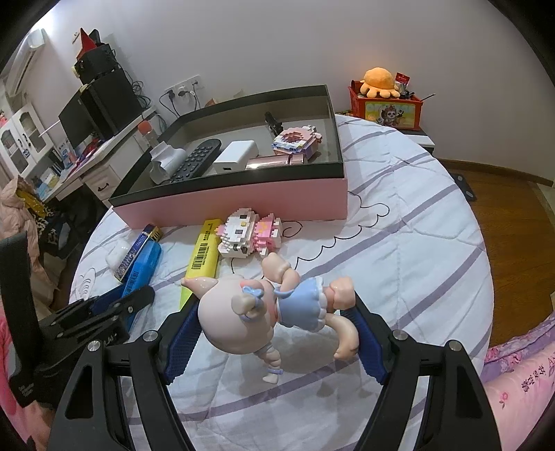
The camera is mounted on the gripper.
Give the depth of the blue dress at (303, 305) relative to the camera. ~88 mm
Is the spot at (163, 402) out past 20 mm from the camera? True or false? true
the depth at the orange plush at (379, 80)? ~648 mm
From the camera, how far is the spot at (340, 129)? ~270 mm
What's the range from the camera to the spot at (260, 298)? ~88 mm
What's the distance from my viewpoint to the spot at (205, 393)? ~117 mm
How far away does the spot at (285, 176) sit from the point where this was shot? ~156 mm
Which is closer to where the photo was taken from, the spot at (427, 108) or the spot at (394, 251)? the spot at (394, 251)
